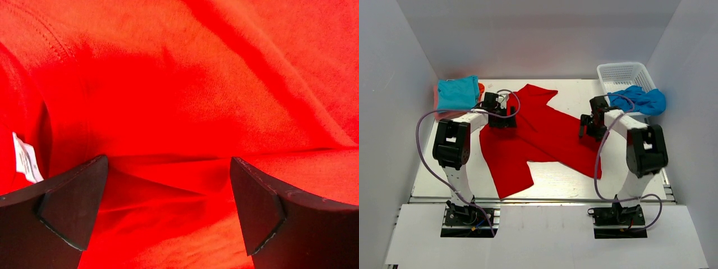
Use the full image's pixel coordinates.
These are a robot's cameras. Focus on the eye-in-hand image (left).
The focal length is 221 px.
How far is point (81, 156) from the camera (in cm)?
14.6
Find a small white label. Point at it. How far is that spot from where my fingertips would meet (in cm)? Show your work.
Where the fingertips would meet: at (167, 161), depth: about 14.9 cm
Small white label: at (23, 158), depth: about 13.4 cm
Forward = object depth - fingertip depth = 13.4 - 14.9 = -1.5 cm
Right of the fingertips: about -8.8 cm
Down from the fingertips: about -0.3 cm
Total distance = sqrt(forward^2 + right^2 + down^2) = sqrt((-1.5)^2 + (-8.8)^2 + (-0.3)^2) = 8.9 cm
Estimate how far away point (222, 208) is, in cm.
17.9
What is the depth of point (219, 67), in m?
0.15
